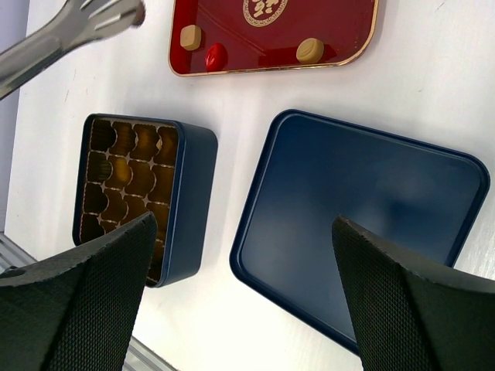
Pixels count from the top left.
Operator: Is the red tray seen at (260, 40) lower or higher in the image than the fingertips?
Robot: higher
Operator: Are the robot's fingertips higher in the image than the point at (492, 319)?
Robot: yep
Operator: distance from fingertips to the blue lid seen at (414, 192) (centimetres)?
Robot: ~16.7 cm
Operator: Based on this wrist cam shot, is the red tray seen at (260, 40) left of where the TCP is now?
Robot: nope
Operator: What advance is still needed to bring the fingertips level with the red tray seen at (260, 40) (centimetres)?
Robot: ~24.2 cm
